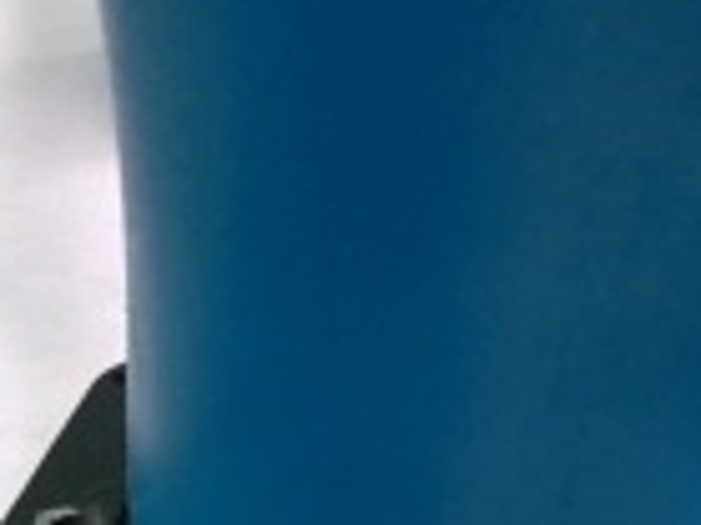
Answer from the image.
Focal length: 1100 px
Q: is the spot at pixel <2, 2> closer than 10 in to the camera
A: No
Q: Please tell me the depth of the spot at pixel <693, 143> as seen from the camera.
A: Approximately 1.8 in
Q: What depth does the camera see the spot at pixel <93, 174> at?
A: Approximately 15.9 in
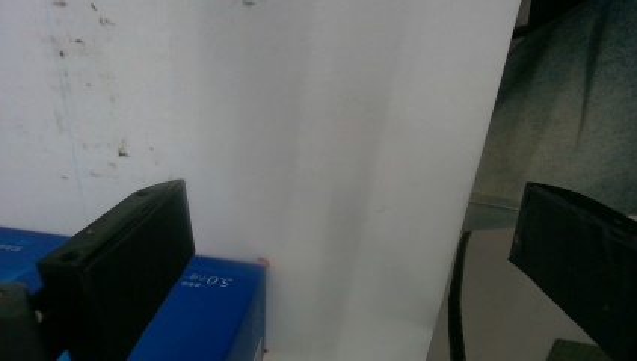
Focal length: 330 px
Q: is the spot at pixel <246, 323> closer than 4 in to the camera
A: No
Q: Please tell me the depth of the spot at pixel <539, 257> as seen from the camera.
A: Approximately 3.3 in
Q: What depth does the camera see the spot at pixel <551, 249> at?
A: Approximately 3.1 in
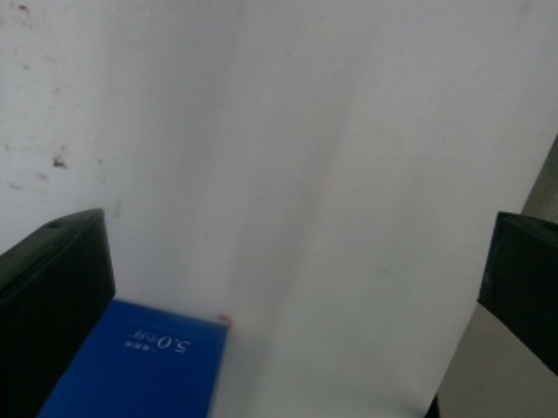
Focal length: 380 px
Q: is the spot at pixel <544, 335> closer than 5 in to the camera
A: Yes
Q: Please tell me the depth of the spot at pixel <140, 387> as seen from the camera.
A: Approximately 7.0 in
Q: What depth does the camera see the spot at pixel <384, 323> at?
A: Approximately 9.1 in
